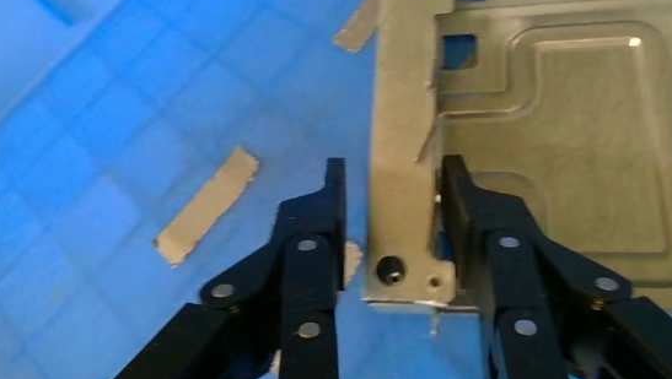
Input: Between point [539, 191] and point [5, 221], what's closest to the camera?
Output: It's point [539, 191].
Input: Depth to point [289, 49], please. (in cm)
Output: Estimated at 21.8 cm.
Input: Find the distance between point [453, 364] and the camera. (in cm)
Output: I'd estimate 16.5 cm.
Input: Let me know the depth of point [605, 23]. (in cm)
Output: It's about 18.3 cm away.
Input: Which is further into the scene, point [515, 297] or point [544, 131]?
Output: I think point [544, 131].
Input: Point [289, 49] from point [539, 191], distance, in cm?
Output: About 11.3 cm, straight-line.
